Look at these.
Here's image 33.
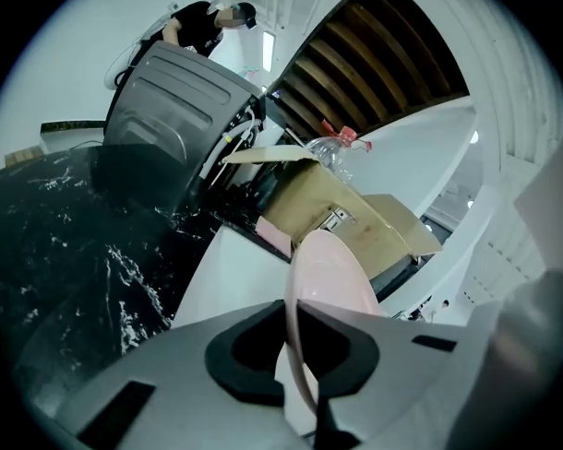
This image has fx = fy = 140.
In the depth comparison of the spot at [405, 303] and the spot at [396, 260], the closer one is the spot at [396, 260].
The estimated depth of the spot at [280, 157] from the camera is 32.1 centimetres.
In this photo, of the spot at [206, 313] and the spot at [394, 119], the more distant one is the spot at [394, 119].
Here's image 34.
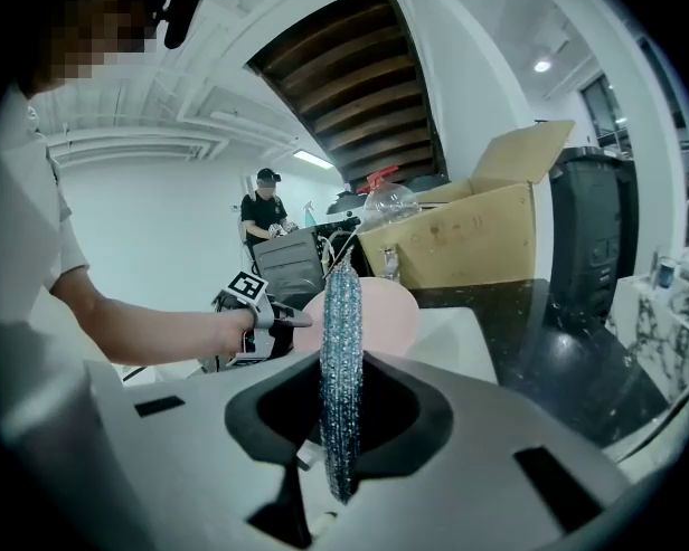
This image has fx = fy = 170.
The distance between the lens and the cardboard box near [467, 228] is 39.8 centimetres.
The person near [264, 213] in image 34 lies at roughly 166.9 centimetres from the camera.
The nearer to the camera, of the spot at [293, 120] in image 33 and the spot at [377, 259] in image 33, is the spot at [377, 259] in image 33.
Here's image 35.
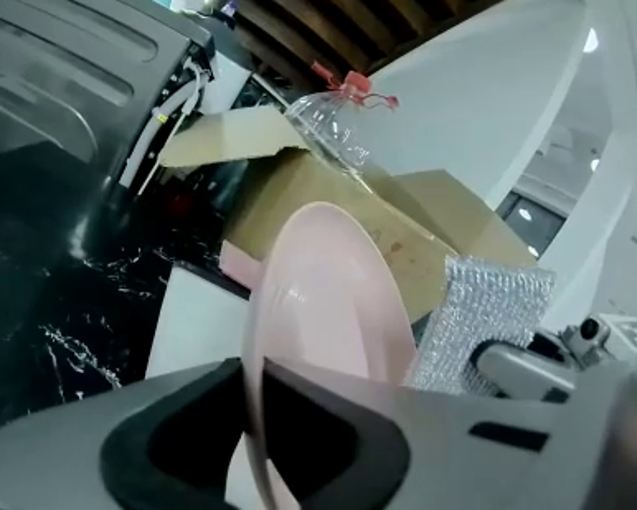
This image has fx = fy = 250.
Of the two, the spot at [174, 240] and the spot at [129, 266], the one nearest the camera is the spot at [129, 266].
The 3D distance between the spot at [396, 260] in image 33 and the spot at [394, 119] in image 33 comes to 162.8 centimetres.
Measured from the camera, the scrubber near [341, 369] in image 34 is 8.0 centimetres away.
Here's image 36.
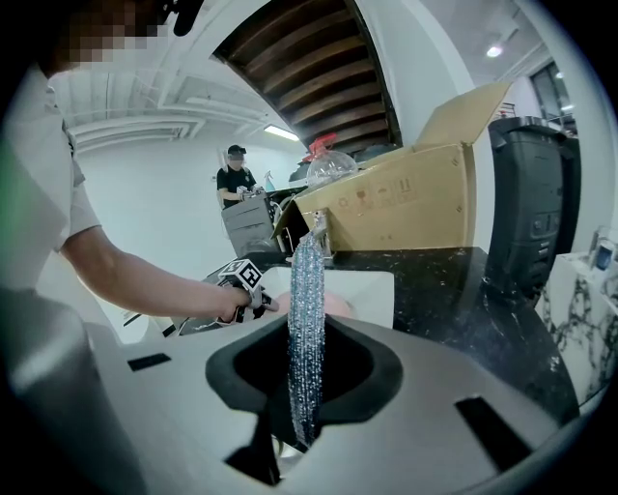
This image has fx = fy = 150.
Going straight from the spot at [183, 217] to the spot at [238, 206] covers 149.2 centimetres.
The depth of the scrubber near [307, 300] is 8.5 centimetres.
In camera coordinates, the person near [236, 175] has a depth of 162.3 centimetres.
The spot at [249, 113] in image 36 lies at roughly 181.0 centimetres from the camera.
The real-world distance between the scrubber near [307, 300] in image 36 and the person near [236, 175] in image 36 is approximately 199.3 centimetres.
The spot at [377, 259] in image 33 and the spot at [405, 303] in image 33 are 115.0 centimetres apart.
